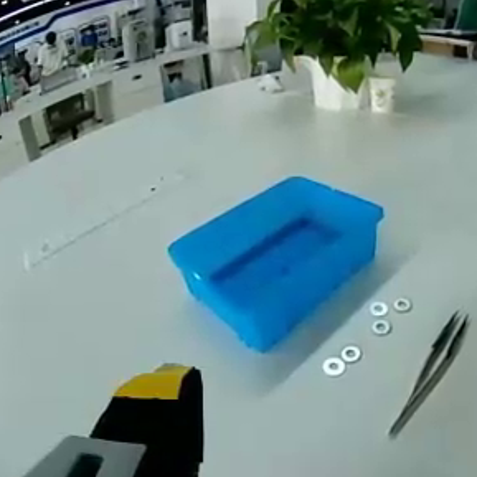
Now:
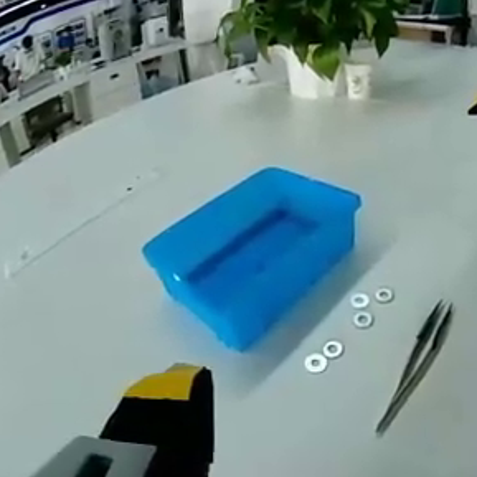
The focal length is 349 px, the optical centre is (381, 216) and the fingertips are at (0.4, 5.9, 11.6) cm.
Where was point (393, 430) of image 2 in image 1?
[405, 432]
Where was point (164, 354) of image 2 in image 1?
[184, 352]
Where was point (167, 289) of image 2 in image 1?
[190, 289]
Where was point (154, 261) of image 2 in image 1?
[179, 261]
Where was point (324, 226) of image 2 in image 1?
[346, 236]
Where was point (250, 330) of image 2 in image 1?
[273, 331]
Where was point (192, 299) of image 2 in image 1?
[215, 300]
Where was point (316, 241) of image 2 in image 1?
[337, 250]
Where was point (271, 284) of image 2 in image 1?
[294, 288]
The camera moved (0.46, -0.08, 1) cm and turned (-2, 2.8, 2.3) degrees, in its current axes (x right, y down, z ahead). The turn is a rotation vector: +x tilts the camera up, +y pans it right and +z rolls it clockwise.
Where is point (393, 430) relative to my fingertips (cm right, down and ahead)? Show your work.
Match in image 1: (405, 432)
Lens distortion: too large to triangulate
Depth ≈ 18.8 cm
Right of the camera ≈ 0.7 cm
Down from the camera ≈ 13.3 cm
From the fingertips = (right, down, depth) − fingertips = (0.7, 13.3, 18.8) − (0.4, 5.9, 11.6) = (0.3, 7.4, 7.2) cm
Is that point where the fingertips would close? no
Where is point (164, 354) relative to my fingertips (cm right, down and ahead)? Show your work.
Match in image 1: (184, 352)
Lens distortion: too large to triangulate
Depth ≈ 21.8 cm
Right of the camera ≈ -16.9 cm
Down from the camera ≈ 10.7 cm
From the fingertips = (right, down, depth) − fingertips = (-16.9, 10.7, 21.8) − (0.4, 5.9, 11.6) = (-17.3, 4.8, 10.2) cm
Is that point where the fingertips would close? no
